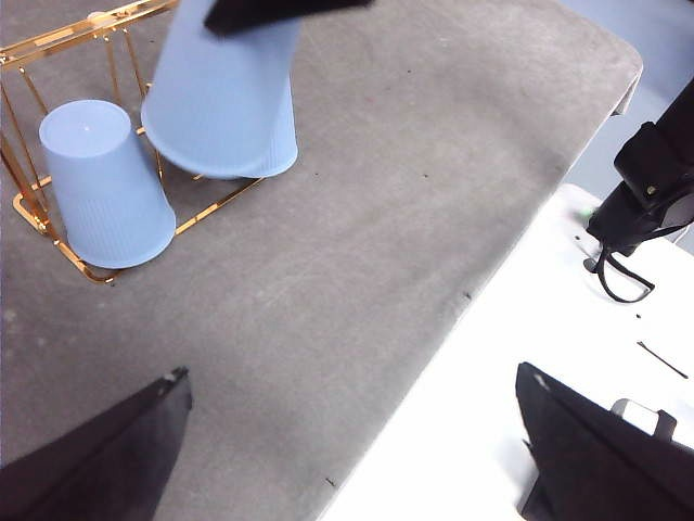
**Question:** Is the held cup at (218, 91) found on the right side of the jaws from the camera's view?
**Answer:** no

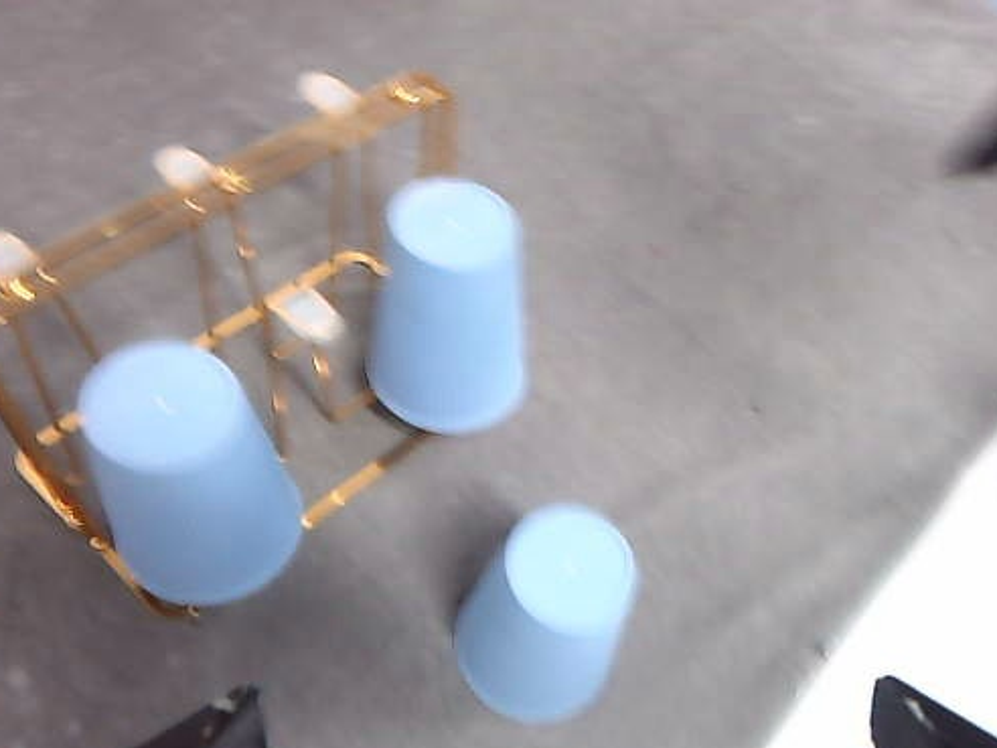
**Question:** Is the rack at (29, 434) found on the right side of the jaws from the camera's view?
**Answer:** no

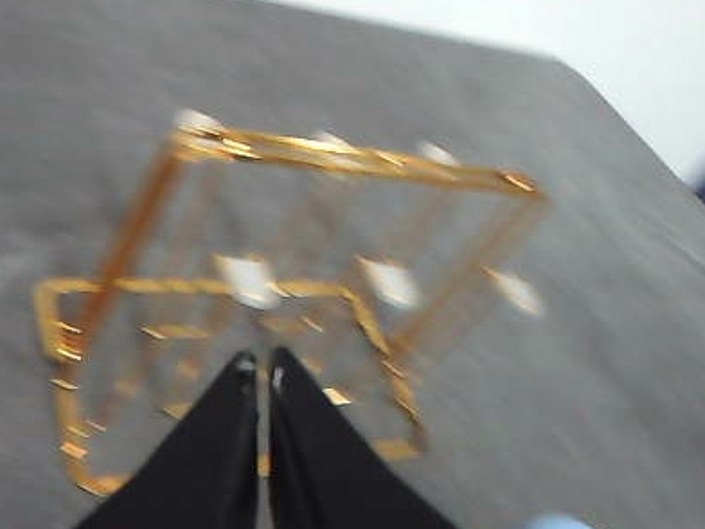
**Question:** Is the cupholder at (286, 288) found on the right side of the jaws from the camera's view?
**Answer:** yes

